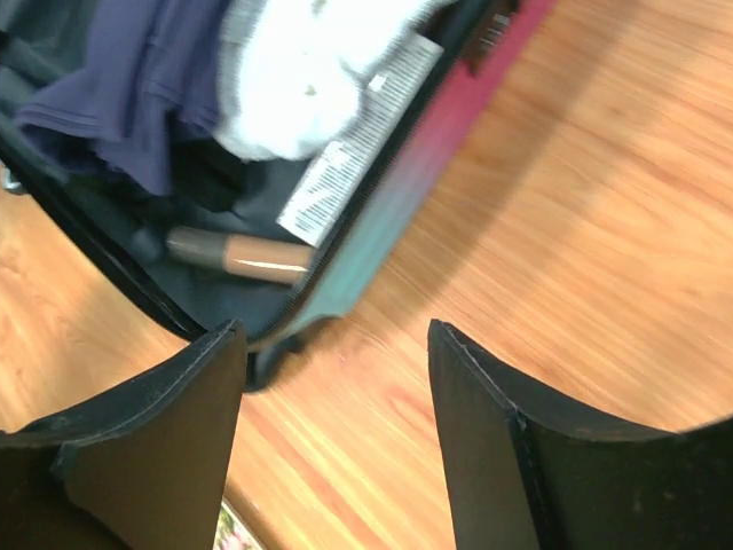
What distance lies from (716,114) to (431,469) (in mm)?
292

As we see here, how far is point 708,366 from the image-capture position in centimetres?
29.8

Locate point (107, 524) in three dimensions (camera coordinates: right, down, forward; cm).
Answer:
(-3.4, 3.2, 6.2)

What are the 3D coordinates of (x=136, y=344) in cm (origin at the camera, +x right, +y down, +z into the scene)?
(-22.2, 6.7, 46.0)

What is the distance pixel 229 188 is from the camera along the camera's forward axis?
0.359m

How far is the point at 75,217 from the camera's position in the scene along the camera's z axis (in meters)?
0.350

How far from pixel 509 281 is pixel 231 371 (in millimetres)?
255

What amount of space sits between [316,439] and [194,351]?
0.291m

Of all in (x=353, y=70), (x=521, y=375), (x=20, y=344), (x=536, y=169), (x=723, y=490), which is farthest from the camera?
(x=20, y=344)

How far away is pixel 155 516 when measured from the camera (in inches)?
2.98

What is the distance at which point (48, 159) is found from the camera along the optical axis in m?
0.353

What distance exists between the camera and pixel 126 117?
279 millimetres

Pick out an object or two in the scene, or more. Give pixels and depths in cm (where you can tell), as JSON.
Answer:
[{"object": "labelled white packet", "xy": [361, 142]}, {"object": "tan tube", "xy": [238, 256], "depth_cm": 36.3}]

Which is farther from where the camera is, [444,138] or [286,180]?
[286,180]

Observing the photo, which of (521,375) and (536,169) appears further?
(536,169)

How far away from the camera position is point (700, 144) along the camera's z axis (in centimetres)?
31.2

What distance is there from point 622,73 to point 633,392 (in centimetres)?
20.7

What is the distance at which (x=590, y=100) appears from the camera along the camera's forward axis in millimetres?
339
